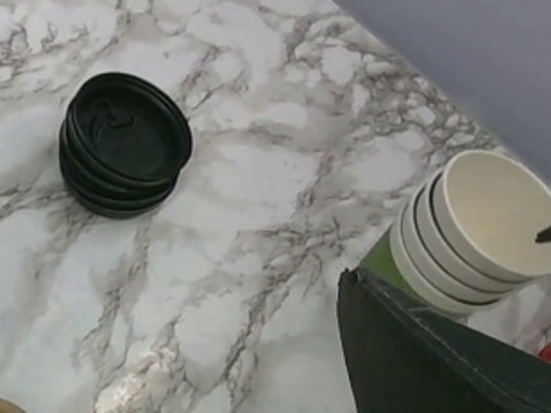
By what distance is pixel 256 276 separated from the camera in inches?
21.33

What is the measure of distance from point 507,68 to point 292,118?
9.82 inches

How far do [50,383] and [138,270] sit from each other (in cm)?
10.5

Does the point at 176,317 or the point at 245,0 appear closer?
the point at 176,317

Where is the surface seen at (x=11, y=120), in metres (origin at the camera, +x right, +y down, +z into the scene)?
(-0.206, -0.067, 0.524)

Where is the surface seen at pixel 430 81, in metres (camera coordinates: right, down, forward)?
(0.158, -0.130, 0.758)

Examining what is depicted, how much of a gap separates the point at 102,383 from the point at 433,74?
52.2 cm

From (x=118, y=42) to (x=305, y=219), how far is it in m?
0.228

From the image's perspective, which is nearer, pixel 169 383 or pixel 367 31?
pixel 169 383

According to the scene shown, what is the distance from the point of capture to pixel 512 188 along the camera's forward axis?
18.24 inches

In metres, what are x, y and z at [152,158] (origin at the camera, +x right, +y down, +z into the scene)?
(-0.089, -0.035, 0.501)

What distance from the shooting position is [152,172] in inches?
19.44

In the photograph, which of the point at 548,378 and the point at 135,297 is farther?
the point at 135,297

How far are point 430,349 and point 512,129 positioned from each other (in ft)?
2.375

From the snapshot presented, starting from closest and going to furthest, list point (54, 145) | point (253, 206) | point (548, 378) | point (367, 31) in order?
point (548, 378), point (54, 145), point (253, 206), point (367, 31)

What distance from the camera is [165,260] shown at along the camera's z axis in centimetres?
51.6

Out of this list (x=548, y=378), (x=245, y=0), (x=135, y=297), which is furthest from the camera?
(x=245, y=0)

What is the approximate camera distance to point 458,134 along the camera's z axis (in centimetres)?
72.7

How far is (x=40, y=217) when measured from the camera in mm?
492

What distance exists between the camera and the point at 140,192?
0.485m

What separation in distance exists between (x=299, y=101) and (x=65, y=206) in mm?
256

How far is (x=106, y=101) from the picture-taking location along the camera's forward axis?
0.507 meters

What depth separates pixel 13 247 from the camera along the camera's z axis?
1.546ft
